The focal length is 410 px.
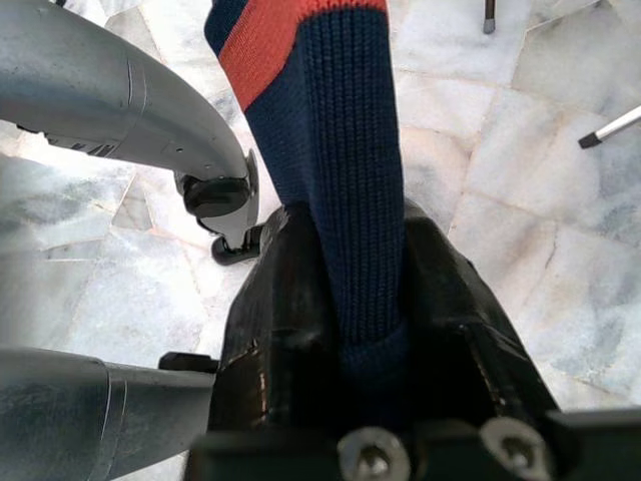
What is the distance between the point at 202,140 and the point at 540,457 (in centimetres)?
38.0

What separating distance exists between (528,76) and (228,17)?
1.00 meters

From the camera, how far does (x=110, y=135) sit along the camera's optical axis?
0.32 meters

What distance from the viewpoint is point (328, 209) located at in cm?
6.0

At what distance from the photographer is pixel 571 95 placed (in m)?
0.89

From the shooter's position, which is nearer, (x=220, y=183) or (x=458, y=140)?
(x=220, y=183)

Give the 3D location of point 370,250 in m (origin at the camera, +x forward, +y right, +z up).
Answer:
(0.060, 0.007, -0.002)

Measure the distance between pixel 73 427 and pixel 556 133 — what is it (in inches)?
38.14

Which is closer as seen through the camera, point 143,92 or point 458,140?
point 143,92

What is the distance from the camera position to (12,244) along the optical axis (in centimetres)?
91.0

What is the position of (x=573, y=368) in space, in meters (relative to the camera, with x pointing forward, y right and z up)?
(0.748, 0.468, -0.250)

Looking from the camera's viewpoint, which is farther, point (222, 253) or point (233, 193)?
point (222, 253)

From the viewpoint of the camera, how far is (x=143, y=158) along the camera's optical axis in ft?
1.19

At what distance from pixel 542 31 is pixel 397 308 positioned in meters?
1.13

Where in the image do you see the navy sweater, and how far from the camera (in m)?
(346, 191), 0.058 m

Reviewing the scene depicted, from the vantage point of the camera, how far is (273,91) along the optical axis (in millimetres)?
89

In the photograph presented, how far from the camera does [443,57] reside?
946 millimetres

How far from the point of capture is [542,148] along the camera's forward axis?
2.837 ft
